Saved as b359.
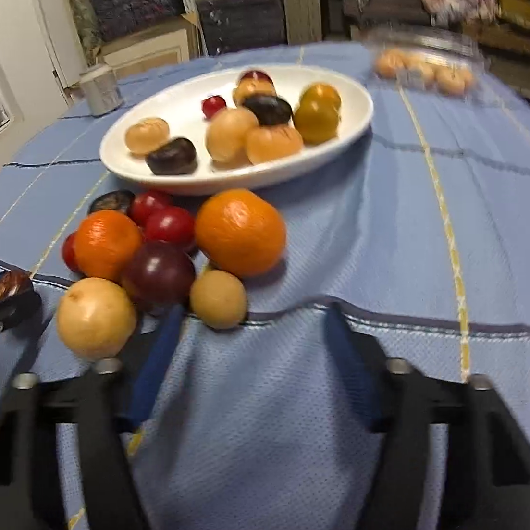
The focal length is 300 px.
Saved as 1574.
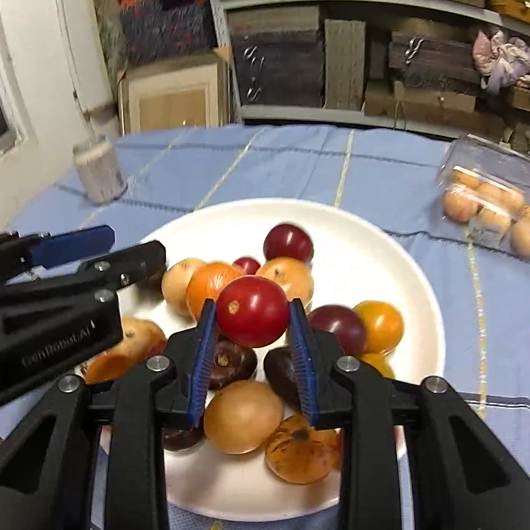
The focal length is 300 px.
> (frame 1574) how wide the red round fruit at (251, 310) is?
I'd estimate 2.8 centimeters.
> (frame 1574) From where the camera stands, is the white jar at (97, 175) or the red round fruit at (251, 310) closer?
The red round fruit is the nearer one.
